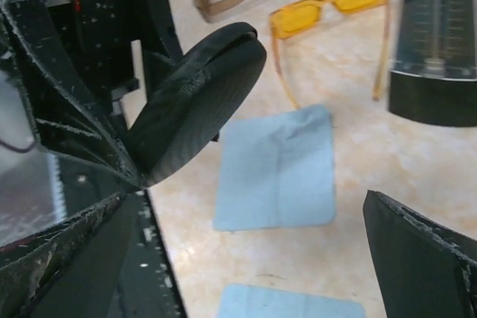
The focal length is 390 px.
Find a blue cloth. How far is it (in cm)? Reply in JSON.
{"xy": [275, 183], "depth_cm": 42.9}
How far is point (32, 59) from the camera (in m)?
0.213
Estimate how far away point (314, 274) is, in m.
0.369
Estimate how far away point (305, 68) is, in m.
0.489
